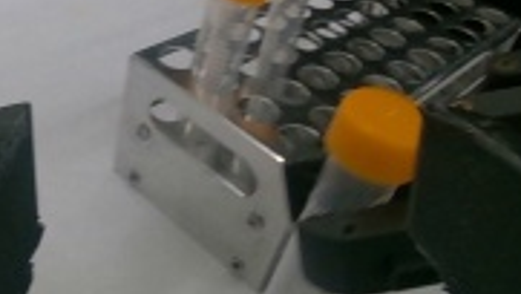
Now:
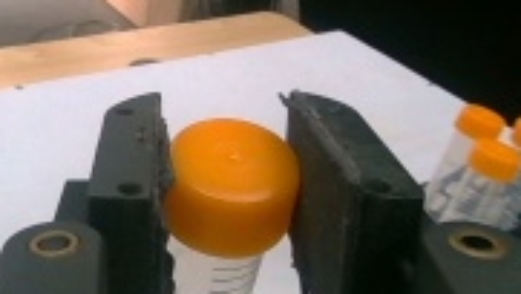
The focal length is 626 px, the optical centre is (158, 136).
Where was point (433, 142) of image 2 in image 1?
hidden
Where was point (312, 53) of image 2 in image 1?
out of view
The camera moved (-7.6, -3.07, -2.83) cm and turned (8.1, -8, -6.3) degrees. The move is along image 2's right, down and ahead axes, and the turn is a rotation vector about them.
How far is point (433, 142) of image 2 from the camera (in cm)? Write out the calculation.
Match in image 1: hidden, so can't triangulate
Depth by eye ~ 52.9 cm
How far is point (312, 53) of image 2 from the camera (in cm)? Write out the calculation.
Match in image 1: out of view, so can't triangulate
Depth by eye ~ 64.4 cm
